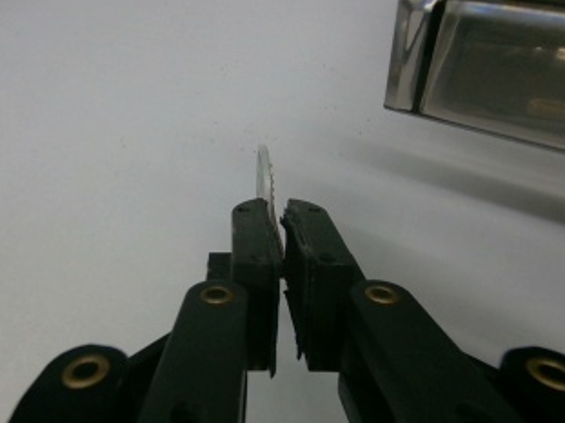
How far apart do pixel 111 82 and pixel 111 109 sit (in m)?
0.020

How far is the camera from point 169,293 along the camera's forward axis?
148 mm

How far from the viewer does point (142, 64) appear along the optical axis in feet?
0.687

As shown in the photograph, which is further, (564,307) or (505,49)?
(564,307)

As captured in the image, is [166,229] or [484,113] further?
[166,229]

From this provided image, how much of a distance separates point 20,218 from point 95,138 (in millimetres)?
52

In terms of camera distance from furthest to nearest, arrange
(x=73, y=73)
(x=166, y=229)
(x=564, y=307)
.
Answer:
(x=73, y=73)
(x=166, y=229)
(x=564, y=307)

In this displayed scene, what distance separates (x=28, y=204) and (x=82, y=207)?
3.1 cm

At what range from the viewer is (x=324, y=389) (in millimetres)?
128

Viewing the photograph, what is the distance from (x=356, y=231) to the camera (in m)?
0.150

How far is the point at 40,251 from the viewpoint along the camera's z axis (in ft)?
0.538

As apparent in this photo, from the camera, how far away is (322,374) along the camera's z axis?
130mm

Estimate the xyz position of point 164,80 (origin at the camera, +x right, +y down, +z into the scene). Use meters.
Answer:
(-0.062, -0.069, 0.201)

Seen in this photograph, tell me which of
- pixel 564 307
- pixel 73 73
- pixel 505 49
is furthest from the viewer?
pixel 73 73

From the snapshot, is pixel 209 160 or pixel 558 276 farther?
pixel 209 160

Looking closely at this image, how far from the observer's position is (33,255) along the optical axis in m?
0.163

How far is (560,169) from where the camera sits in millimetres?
152

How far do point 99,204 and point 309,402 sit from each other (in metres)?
0.120

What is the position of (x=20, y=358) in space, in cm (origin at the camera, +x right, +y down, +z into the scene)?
(-10.2, 5.7, 14.3)

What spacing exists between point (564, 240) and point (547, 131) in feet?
0.262

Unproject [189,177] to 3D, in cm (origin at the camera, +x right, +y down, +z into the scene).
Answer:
(-4.1, -1.5, 17.1)

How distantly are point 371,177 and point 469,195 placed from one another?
3.5 centimetres

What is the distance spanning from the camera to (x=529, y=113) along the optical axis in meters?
0.076
